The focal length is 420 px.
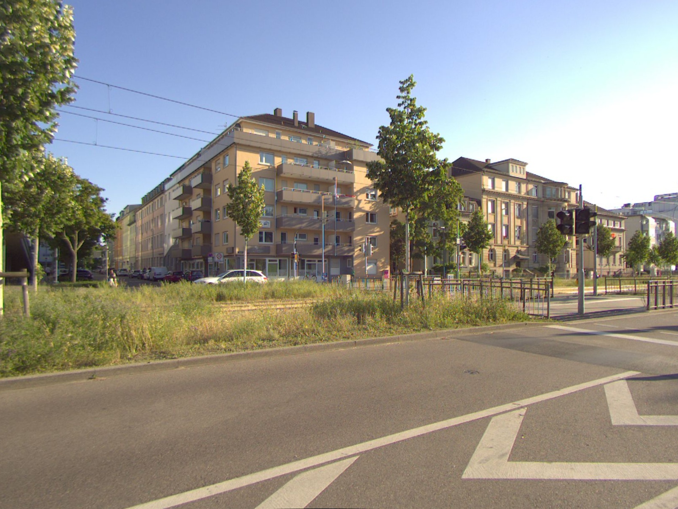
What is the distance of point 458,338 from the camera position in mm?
8077

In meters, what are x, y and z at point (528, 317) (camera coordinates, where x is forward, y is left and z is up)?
(10.87, -4.87, -1.56)

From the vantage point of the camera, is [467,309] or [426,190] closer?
[467,309]

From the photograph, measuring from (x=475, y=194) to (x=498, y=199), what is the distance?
525 cm

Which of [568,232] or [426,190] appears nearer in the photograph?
[426,190]

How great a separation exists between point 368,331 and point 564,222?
27.7 feet

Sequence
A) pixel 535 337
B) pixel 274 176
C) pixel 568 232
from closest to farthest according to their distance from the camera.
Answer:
pixel 535 337
pixel 568 232
pixel 274 176

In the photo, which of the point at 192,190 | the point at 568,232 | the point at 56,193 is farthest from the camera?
the point at 192,190

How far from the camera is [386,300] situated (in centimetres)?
1114

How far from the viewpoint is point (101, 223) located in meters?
37.2

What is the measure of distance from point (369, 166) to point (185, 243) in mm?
51981

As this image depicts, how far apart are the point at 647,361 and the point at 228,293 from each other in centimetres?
1542

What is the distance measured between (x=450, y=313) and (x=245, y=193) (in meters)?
14.5

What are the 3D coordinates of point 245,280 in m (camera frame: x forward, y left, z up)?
(21.32, 4.80, -1.29)

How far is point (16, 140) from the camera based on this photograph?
6.26 m

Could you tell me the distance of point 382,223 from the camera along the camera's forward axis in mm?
52389

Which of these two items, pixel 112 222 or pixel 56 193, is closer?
pixel 56 193

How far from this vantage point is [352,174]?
4981 cm

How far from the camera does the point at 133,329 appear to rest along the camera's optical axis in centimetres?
647

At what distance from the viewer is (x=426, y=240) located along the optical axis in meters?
53.6

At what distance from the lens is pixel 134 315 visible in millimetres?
7400

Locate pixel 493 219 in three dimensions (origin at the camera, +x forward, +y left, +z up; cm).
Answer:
(6757, -2461, 532)

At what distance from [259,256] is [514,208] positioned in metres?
46.2
